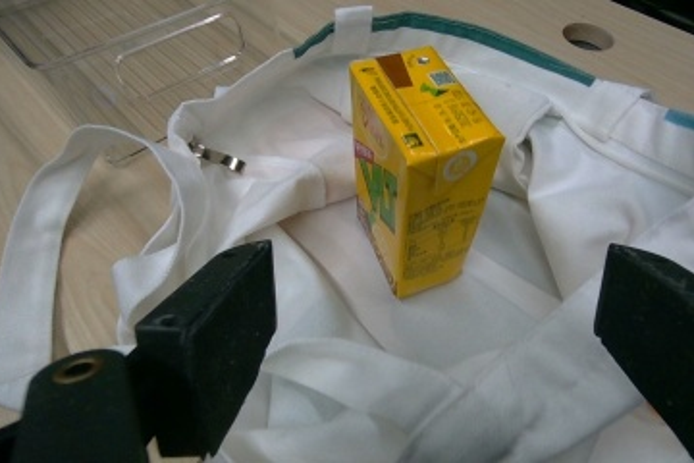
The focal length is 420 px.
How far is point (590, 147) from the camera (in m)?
0.234
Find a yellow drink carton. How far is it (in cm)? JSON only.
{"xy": [421, 164], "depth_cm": 14.9}
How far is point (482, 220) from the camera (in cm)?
26.4
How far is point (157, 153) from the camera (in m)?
0.203
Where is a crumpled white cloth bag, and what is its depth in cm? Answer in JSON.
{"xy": [353, 290], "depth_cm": 23.7}
